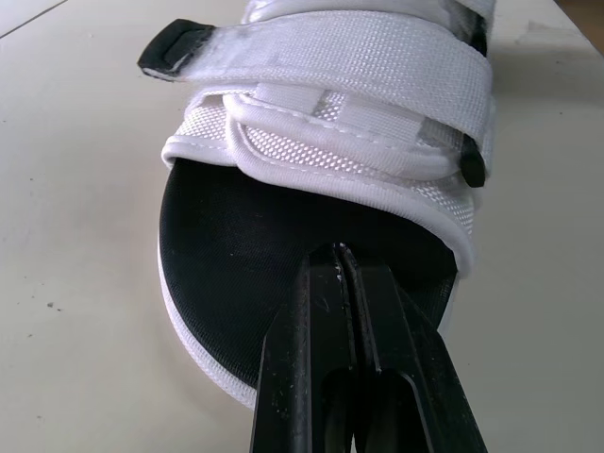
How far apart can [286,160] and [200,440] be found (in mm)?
69

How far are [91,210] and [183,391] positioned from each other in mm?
71

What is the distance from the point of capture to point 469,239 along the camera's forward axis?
0.310 ft

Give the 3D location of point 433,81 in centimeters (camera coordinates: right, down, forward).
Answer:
(3.0, -3.4, 8.6)

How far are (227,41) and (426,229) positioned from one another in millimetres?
74

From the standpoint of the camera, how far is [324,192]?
0.092 meters

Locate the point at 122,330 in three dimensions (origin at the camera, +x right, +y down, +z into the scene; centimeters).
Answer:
(-4.8, 2.8, 9.8)

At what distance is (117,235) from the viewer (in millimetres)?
116

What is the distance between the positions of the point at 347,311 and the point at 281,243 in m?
0.039

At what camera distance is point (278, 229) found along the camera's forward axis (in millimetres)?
101

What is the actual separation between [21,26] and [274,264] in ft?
0.766

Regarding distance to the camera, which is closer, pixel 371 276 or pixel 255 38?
pixel 371 276

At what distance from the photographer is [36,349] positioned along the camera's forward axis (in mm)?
97

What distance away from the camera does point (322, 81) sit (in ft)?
0.279

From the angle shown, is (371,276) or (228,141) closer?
(371,276)

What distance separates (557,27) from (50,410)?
346 mm

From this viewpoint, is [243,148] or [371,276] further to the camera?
[243,148]

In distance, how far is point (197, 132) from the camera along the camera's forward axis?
11.1cm

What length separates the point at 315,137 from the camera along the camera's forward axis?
92 mm

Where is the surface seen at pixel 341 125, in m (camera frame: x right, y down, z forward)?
(0.009, -0.025, 0.089)

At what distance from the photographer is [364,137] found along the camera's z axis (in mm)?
88
